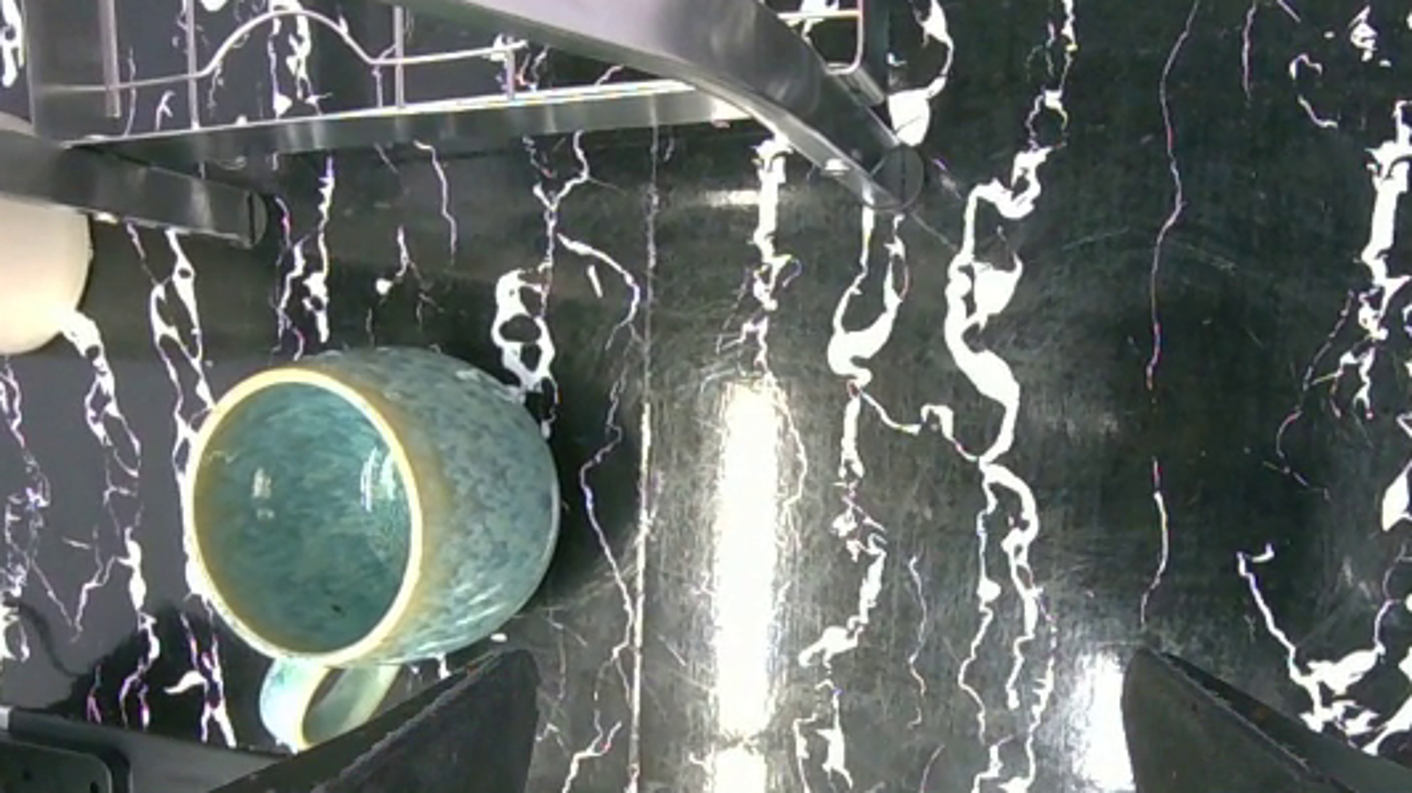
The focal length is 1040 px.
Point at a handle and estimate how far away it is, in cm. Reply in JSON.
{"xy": [301, 714], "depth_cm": 34.5}
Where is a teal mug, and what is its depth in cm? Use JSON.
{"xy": [370, 502], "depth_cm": 39.0}
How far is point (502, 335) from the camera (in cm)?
38.4
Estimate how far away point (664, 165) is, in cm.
35.9
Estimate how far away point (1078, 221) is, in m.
0.324
